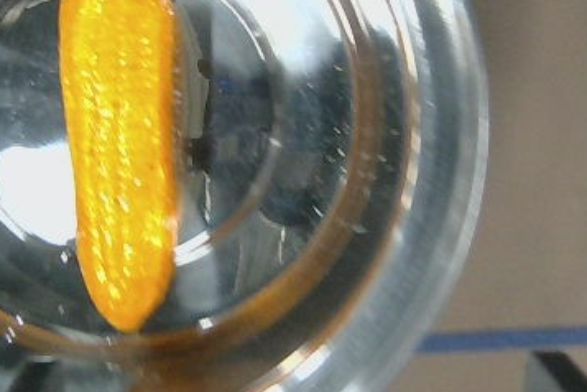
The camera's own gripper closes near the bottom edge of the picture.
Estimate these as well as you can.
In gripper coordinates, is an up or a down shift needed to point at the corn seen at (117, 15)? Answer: up
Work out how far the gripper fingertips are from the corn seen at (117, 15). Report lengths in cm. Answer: 15.0
